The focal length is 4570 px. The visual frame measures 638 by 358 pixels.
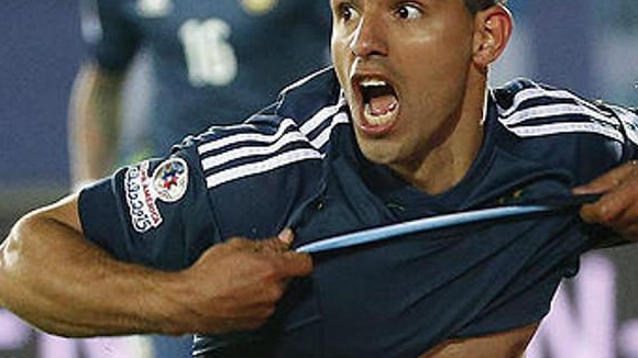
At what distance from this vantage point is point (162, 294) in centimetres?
743

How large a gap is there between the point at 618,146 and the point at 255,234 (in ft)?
3.33

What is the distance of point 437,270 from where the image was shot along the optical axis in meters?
8.21

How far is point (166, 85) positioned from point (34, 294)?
17.5 ft

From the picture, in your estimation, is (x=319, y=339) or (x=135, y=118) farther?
(x=135, y=118)

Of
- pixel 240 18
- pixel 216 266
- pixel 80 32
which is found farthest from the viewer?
pixel 80 32

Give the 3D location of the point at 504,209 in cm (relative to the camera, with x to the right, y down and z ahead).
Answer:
(34, 5, 829)

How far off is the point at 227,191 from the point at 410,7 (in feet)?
1.59

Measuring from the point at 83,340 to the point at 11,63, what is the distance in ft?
3.28

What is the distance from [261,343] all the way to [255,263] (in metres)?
0.63

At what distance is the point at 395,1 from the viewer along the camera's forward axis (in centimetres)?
793

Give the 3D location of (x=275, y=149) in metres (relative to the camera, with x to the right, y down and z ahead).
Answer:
(-0.08, -0.05, 7.91)

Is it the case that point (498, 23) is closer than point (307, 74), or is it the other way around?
point (498, 23)

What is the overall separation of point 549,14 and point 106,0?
8.29 ft

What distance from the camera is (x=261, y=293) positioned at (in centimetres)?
742

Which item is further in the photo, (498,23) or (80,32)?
(80,32)

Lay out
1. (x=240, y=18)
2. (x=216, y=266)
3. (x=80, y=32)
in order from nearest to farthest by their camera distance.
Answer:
(x=216, y=266)
(x=240, y=18)
(x=80, y=32)

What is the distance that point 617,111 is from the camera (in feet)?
28.9

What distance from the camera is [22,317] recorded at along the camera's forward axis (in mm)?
7589

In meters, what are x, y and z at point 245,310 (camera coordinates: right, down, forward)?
(-0.12, 0.21, 7.42)

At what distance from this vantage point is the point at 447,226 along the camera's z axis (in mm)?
8225

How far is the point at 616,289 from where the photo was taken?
50.4 feet

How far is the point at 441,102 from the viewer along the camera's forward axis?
27.0ft
